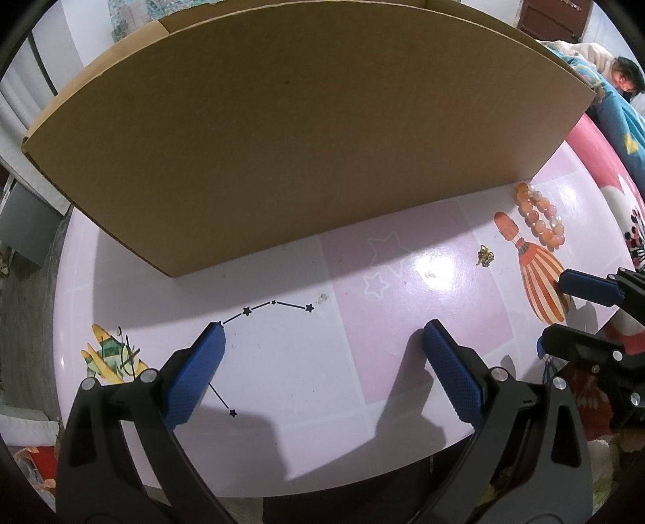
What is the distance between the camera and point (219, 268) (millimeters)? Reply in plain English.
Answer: Looking through the camera, point (219, 268) is about 127 millimeters away.
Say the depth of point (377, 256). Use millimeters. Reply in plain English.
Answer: The distance between the lens and point (377, 256) is 131 millimeters.
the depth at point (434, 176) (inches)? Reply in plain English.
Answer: The z-distance from the camera to point (434, 176) is 4.5 inches.
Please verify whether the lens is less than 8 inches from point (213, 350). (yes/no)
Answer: yes
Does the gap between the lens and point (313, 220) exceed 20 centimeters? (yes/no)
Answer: no
